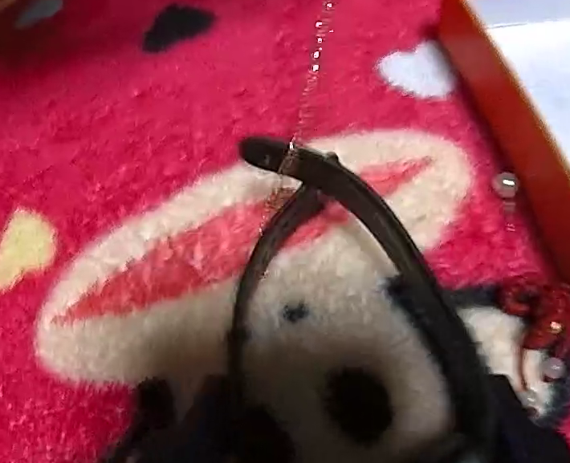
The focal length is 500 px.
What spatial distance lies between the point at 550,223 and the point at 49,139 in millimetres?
187

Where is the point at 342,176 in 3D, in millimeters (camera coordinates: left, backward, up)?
(-16, -138, 16)

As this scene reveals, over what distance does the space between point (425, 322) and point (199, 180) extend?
0.282 ft

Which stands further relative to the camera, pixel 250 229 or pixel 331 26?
pixel 331 26

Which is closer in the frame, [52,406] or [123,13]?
[52,406]

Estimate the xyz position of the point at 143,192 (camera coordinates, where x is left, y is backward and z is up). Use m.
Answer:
(0.049, -0.164, 0.013)

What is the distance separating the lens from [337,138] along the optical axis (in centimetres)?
16.2

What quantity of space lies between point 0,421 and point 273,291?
102 millimetres

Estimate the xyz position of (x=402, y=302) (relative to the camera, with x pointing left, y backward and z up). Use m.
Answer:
(-0.033, -0.133, -0.020)

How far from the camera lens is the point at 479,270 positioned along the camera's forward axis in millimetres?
134

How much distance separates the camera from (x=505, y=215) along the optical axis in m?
0.141

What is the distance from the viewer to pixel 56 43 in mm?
218

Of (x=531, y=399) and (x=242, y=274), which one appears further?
(x=242, y=274)

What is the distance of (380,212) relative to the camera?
133 millimetres

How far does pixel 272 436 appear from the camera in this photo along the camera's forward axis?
4.79 inches

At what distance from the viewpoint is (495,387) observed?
0.323ft

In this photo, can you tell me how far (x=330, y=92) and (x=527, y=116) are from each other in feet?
0.238

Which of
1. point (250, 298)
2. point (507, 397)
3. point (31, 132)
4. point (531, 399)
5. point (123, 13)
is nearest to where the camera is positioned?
point (507, 397)

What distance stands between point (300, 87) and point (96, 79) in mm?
92

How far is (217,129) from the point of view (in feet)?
0.563

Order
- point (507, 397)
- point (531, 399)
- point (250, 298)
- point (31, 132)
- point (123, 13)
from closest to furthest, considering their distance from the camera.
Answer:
1. point (507, 397)
2. point (531, 399)
3. point (250, 298)
4. point (31, 132)
5. point (123, 13)

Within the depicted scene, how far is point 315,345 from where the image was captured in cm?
13.1

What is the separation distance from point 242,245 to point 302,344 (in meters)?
0.036
